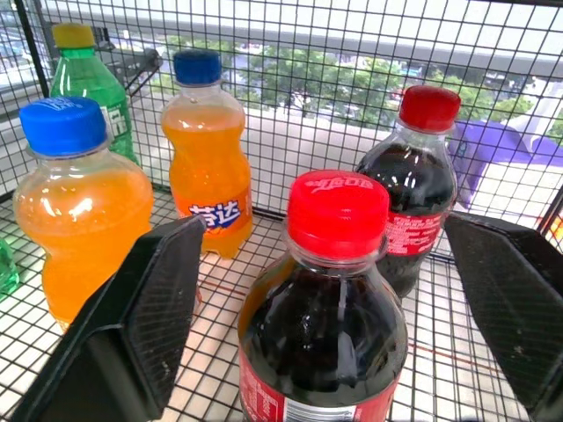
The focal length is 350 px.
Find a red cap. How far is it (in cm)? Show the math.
Location: (339, 207)
Edge pixels: (289, 207), (385, 222)
Span in pixels = √((385 − 289)² + (222 − 207)²) = 97 px
True span ≈ 2.8 cm
Distance from the camera = focal length × true span / span in pixels = 350 × 2.8 / 97 = 10.1 cm
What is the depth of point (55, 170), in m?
0.15
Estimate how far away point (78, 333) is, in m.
0.06
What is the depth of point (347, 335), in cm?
10.7
